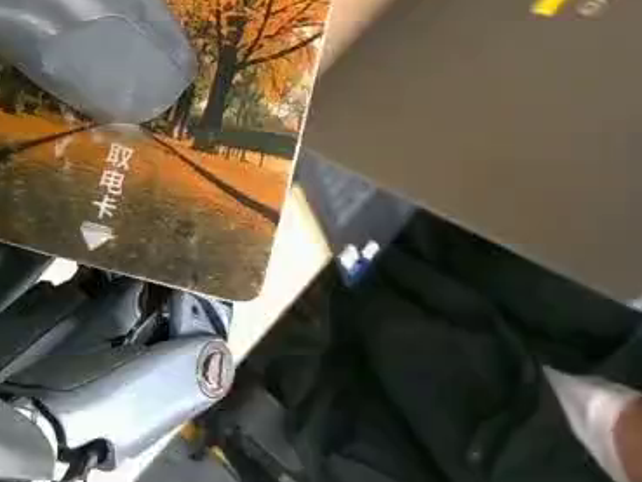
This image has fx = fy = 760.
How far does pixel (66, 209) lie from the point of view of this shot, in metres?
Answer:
roughly 0.116 metres
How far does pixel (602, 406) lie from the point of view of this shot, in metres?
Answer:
roughly 0.768 metres
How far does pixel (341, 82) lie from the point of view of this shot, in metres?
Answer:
roughly 0.495 metres
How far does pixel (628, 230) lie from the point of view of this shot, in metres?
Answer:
roughly 0.368 metres
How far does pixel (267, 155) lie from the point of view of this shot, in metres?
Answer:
roughly 0.125 metres
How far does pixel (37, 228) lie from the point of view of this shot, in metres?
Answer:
roughly 0.115 metres
